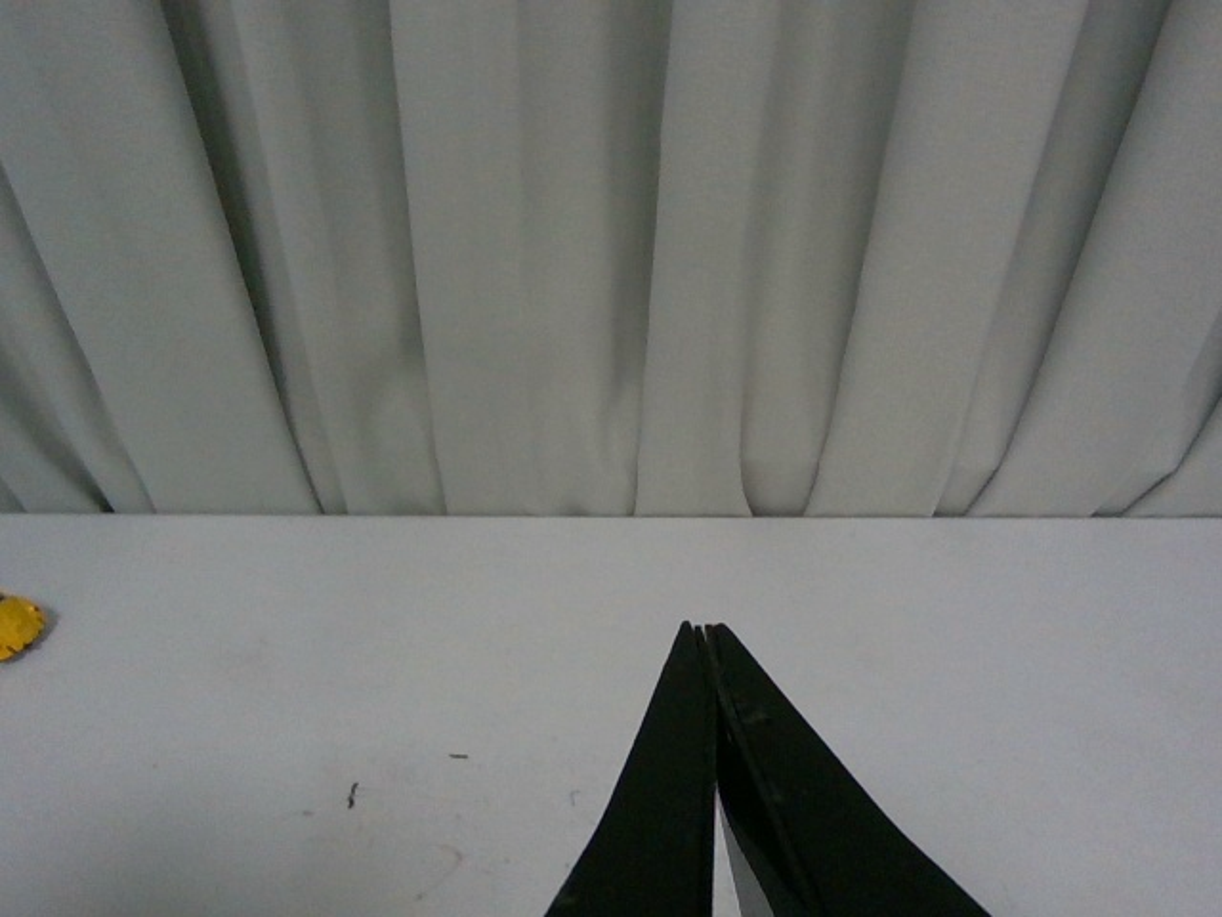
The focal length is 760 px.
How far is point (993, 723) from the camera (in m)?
0.426
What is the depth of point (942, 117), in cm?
39.2
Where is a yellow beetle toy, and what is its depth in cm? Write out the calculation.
Pixel: (16, 623)
Opposite edges: (24, 598), (24, 652)
Apparent size = 652 − 598 = 54 px
Real size ≈ 3.3 cm
Distance = focal length × real size / apparent size = 760 × 3.3 / 54 = 46.4 cm
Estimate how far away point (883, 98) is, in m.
0.412
